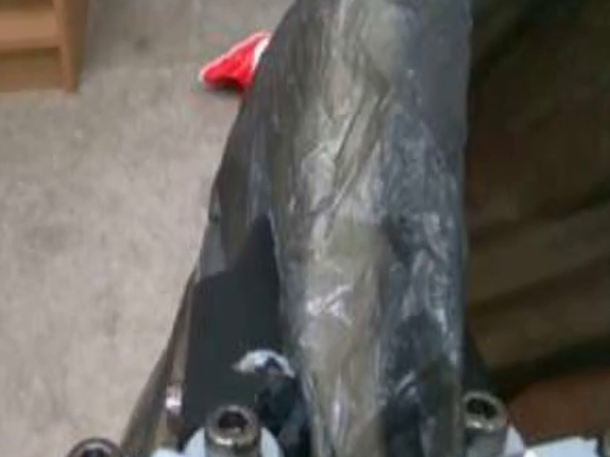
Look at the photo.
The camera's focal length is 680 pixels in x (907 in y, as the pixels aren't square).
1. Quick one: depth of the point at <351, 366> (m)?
I'd estimate 0.106 metres.
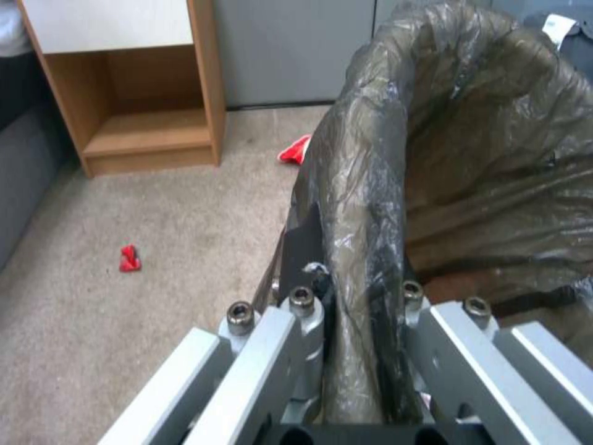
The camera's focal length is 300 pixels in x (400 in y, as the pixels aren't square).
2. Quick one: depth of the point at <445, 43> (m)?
I'd estimate 0.144 metres.
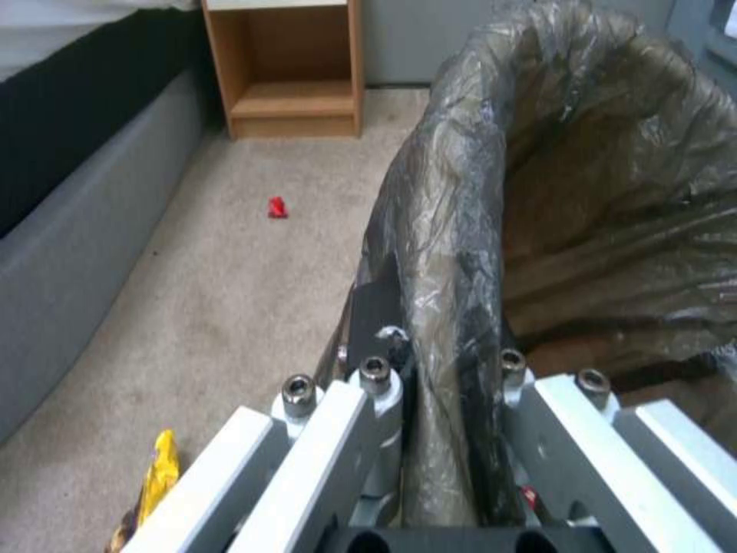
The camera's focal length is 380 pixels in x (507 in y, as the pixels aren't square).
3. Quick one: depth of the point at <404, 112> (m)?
I'd estimate 1.201 metres.
